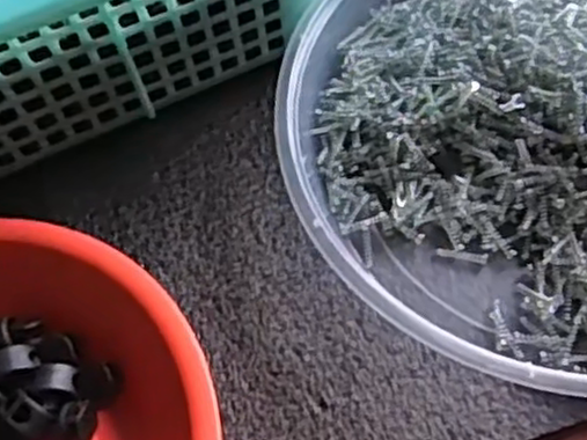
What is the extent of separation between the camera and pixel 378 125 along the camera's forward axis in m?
0.33

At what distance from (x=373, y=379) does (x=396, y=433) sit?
0.070ft

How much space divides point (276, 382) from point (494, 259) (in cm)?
9.3

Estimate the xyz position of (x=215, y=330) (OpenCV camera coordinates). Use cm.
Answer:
(-2.8, 4.1, 31.0)

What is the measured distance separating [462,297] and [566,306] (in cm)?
3.9

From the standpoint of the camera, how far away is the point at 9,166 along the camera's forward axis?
34.4 cm

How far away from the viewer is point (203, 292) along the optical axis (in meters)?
0.32

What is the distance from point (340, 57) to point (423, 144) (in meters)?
0.06

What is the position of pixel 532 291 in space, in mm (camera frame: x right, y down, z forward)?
(88, 26, 295)

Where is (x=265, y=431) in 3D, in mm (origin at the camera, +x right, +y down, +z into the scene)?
(-9, 73, 287)

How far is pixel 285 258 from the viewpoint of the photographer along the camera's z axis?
0.32 m

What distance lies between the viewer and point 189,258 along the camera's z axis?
0.33 m

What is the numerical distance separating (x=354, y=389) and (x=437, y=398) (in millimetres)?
29

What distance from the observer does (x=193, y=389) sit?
0.867ft

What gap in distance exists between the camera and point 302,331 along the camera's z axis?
12.03 inches

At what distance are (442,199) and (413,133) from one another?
0.095ft

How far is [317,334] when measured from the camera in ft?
1.00

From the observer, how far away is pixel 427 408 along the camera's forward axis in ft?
0.93
